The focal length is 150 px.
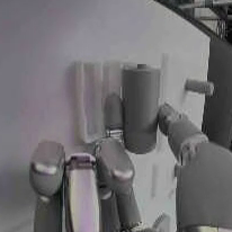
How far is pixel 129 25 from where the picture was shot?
5.88 inches

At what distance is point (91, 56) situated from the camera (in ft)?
0.44

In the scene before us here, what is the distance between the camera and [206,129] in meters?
0.33

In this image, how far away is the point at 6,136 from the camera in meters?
0.10

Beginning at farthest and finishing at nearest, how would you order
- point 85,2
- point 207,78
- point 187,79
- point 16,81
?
point 207,78 → point 187,79 → point 85,2 → point 16,81

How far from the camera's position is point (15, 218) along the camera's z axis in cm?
10.7

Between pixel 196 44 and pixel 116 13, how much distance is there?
0.551 ft

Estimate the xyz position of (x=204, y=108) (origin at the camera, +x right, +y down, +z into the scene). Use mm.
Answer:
(192, -17, 295)

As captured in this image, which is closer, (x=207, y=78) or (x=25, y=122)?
(x=25, y=122)

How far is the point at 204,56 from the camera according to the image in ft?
0.84

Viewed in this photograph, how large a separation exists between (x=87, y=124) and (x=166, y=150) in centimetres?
13.9

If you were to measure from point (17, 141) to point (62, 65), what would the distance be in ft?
0.19

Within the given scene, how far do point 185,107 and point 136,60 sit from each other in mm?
121

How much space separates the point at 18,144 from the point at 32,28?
7.0 centimetres

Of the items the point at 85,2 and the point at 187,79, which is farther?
the point at 187,79

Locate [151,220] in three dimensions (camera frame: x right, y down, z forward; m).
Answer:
(0.059, 0.146, 0.233)

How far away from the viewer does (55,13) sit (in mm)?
109

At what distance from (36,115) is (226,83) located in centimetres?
49.2

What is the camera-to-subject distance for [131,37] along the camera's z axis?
15.4 centimetres

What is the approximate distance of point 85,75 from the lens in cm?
12.7

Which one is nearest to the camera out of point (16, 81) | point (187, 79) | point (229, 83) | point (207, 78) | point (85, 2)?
point (16, 81)

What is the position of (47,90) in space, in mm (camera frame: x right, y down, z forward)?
(-54, -17, 116)
